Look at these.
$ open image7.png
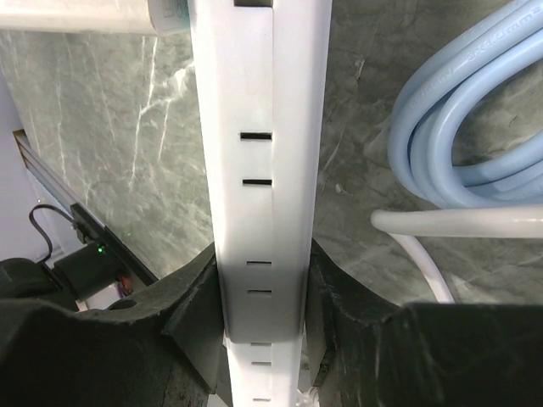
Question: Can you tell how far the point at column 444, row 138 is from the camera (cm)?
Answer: 10.2 cm

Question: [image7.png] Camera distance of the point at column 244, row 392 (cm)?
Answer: 14.6 cm

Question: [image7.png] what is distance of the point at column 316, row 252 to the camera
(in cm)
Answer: 11.8 cm

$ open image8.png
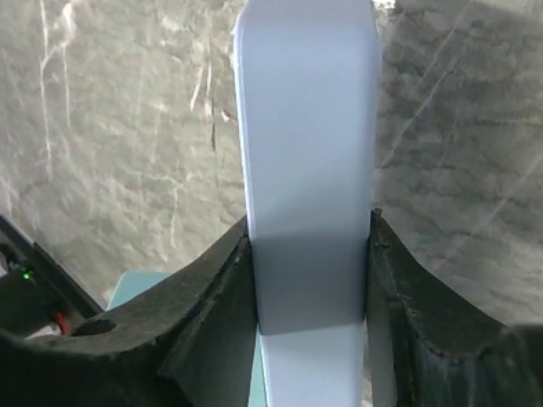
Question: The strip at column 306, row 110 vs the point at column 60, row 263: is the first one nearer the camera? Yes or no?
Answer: yes

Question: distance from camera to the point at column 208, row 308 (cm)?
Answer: 8.8 cm

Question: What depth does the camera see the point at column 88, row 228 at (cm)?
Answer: 40.5 cm

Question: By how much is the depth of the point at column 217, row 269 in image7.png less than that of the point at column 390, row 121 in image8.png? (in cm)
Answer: 4.9 cm

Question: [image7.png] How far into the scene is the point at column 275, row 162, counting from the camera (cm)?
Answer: 8.8 cm

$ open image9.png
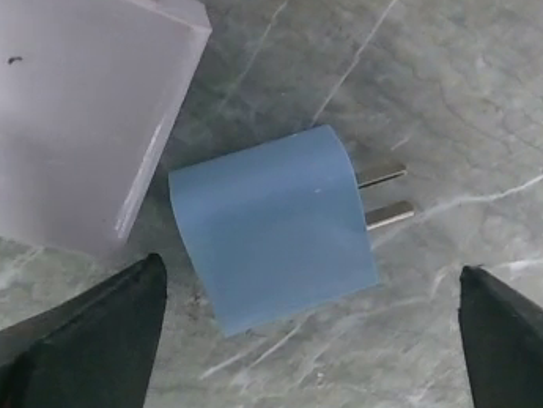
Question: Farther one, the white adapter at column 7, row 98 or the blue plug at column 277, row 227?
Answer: the blue plug

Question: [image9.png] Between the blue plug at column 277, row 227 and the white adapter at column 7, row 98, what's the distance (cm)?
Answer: 6.1 cm

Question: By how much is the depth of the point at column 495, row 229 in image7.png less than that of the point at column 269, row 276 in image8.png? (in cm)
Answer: 3.6 cm

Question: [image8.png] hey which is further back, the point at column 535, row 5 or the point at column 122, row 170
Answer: the point at column 122, row 170

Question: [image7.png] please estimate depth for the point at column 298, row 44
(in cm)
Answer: 7.3 cm

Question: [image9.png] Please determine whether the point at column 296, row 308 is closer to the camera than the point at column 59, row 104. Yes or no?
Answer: no

